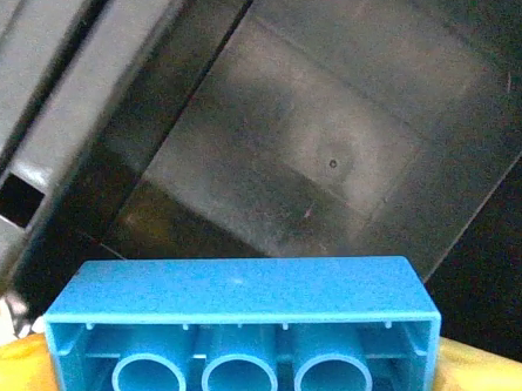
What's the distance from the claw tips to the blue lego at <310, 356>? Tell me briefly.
The distance from the fingertips to the blue lego at <310, 356> is 0.022 metres.
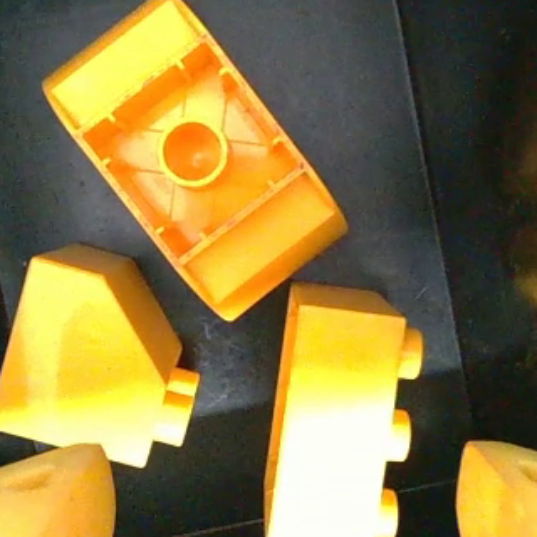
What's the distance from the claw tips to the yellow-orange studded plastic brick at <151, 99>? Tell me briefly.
The distance from the fingertips to the yellow-orange studded plastic brick at <151, 99> is 0.072 metres.
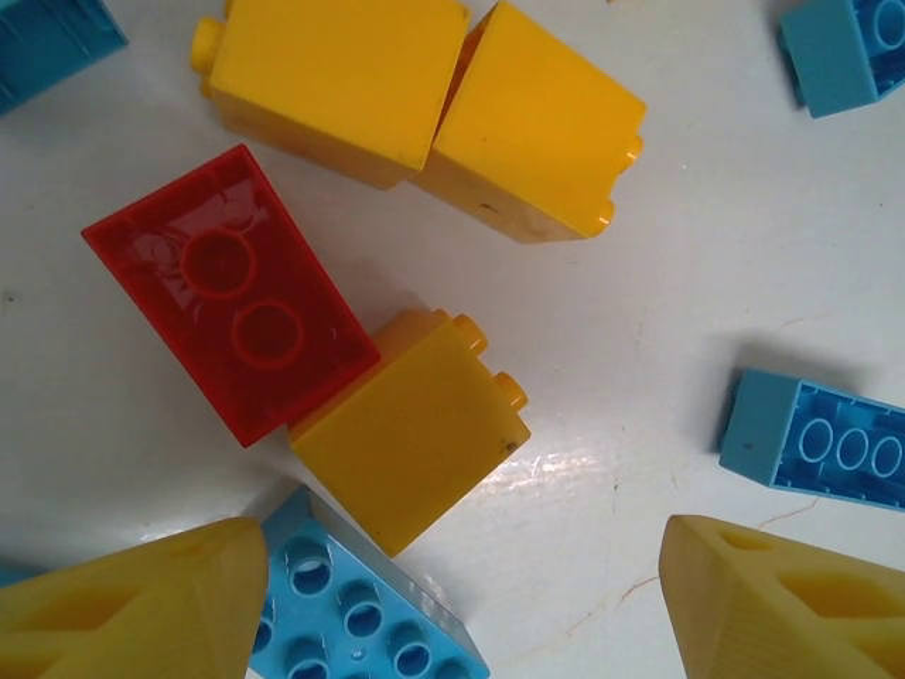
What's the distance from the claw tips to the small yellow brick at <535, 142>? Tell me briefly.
The distance from the fingertips to the small yellow brick at <535, 142> is 0.077 metres.
